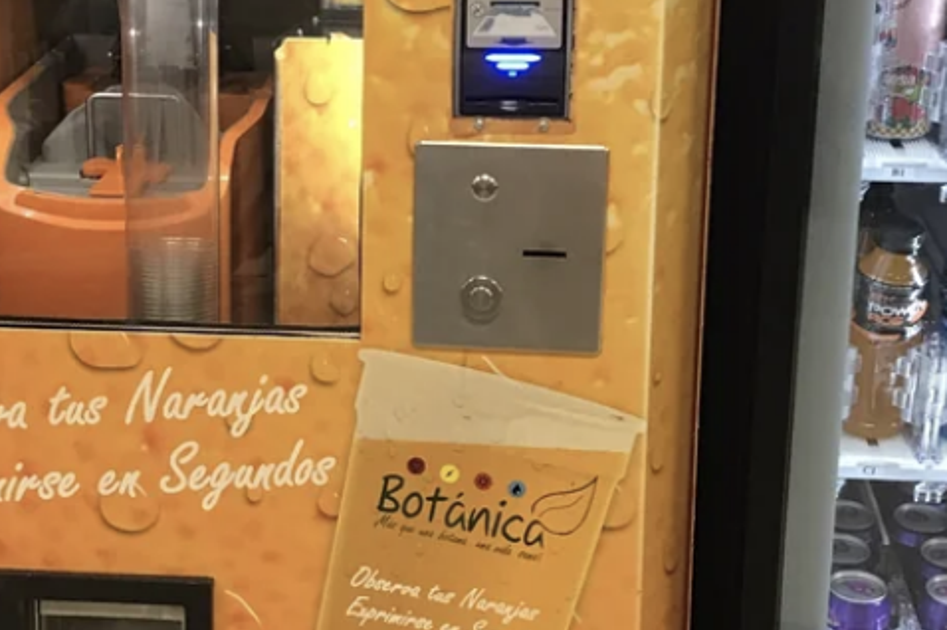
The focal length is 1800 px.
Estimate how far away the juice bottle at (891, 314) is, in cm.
200.2
